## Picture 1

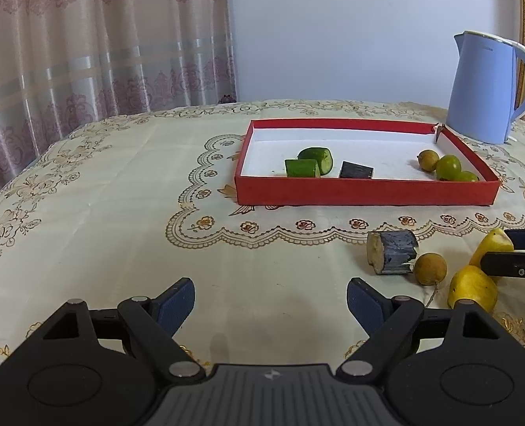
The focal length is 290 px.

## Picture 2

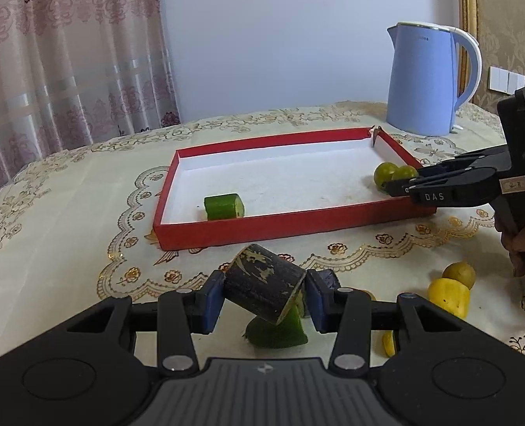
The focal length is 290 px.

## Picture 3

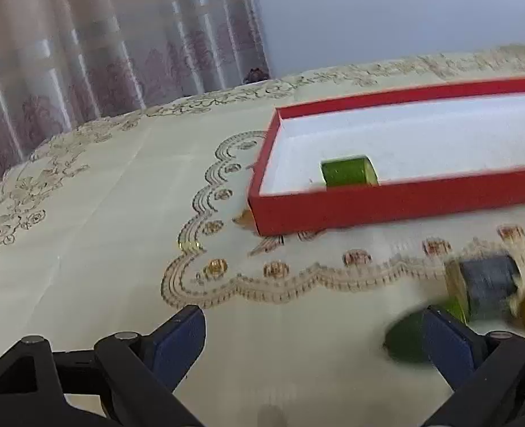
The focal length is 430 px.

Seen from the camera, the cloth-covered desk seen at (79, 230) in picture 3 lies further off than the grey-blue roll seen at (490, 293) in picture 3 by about 20.8 cm.
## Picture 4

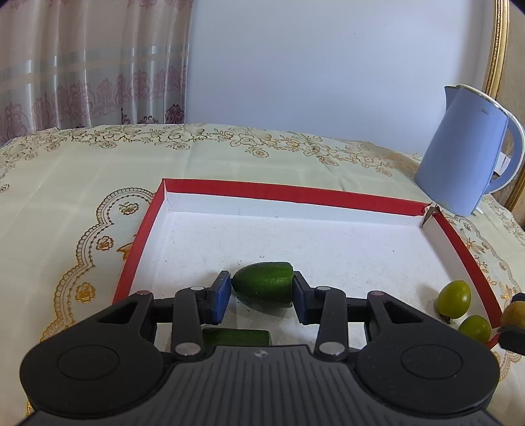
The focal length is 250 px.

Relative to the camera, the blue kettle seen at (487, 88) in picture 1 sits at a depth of 42.0 cm.
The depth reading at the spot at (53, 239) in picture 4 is 16.9 cm.
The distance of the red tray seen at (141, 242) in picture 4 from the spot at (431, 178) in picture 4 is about 46.2 cm.
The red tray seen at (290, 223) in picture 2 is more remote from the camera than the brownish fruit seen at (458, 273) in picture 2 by 7.9 cm.
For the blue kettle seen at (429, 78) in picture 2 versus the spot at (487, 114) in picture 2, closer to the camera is the blue kettle seen at (429, 78) in picture 2.
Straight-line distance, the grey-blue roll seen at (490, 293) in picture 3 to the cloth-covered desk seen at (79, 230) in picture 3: 35.7 cm.
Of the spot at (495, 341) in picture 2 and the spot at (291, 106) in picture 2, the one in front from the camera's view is the spot at (495, 341) in picture 2.
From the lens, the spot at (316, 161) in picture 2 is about 42.3 cm away.
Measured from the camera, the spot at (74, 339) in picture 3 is 26.3 cm away.
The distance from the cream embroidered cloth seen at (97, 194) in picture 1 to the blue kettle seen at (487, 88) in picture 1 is 70.4 cm.
